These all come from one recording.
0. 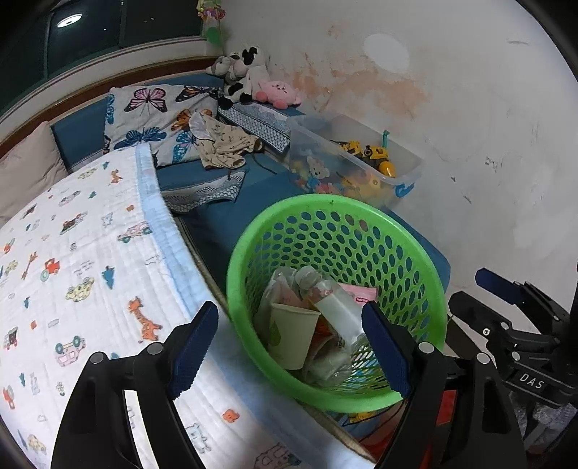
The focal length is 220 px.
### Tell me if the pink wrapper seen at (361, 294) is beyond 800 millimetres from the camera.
no

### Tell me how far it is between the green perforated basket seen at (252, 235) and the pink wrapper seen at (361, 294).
219 millimetres

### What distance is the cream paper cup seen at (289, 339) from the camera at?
270 millimetres

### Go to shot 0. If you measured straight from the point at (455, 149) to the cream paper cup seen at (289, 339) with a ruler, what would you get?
765 millimetres

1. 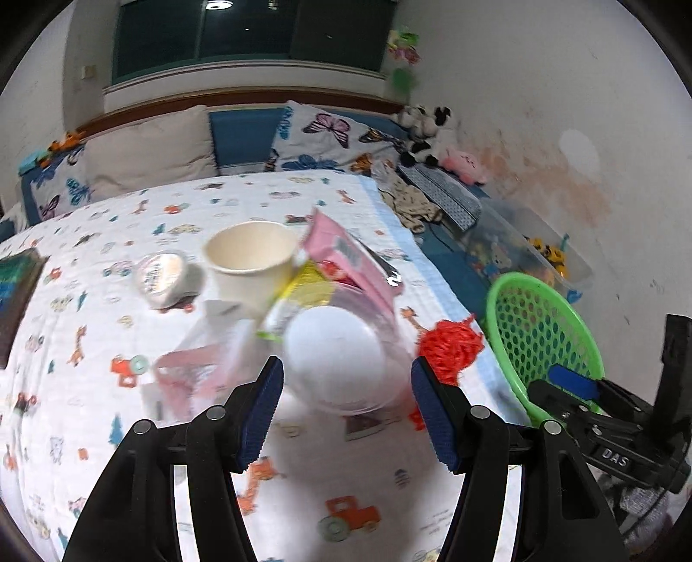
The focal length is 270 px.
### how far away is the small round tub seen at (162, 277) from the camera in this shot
227 millimetres

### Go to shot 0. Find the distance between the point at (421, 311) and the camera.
254 millimetres

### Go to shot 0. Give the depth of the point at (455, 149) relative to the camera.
541 millimetres

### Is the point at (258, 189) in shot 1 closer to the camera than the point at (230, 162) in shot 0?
yes

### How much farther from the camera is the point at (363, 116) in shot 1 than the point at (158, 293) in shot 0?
927 millimetres

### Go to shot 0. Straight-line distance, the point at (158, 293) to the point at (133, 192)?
187 millimetres

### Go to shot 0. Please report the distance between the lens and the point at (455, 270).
711 millimetres

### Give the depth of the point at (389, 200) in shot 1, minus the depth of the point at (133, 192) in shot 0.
753 millimetres

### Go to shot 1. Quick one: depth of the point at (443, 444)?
74 millimetres

